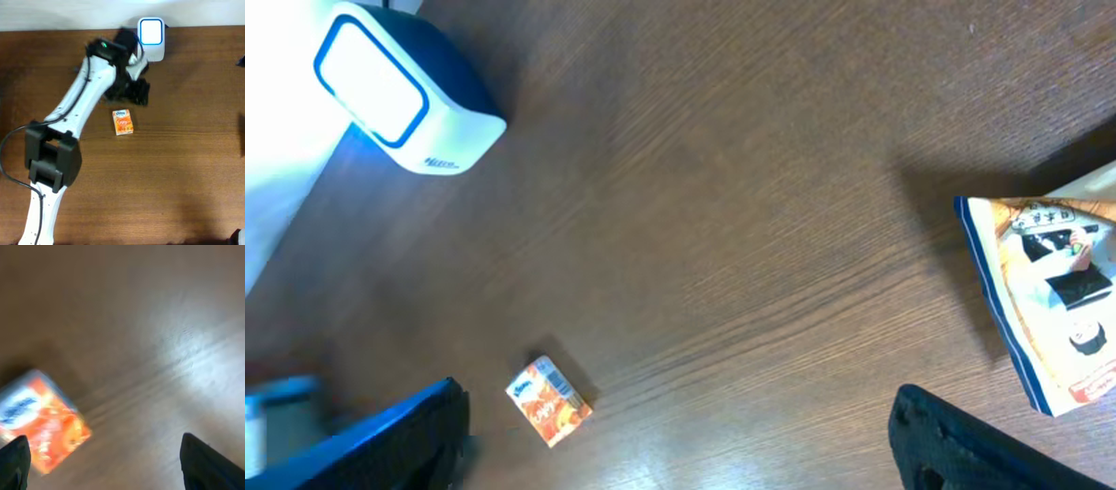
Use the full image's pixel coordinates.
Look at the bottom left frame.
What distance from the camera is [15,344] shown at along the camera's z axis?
0.176 meters

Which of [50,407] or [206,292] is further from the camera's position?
[206,292]

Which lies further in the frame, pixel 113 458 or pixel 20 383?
pixel 113 458

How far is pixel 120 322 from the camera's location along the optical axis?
0.206m

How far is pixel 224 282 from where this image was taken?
239mm

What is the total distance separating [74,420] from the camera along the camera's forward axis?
7.33 inches

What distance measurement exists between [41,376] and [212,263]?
19.7 cm

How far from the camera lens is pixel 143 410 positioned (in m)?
0.245

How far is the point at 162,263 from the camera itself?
0.206 metres

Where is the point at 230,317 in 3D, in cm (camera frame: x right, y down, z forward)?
(12.0, -5.6, 25.5)

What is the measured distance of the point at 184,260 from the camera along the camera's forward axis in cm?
21.4

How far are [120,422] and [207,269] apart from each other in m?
0.180

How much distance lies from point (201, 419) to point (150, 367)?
108 millimetres

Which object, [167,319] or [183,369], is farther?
[183,369]

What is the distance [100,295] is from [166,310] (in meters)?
0.069

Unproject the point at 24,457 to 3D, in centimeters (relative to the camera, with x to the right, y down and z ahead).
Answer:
(-4.0, 3.7, 8.6)

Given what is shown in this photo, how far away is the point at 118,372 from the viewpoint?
220mm

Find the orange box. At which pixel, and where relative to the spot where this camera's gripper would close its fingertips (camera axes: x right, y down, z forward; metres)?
(37, 423), offset (-0.061, 0.011, 0.078)
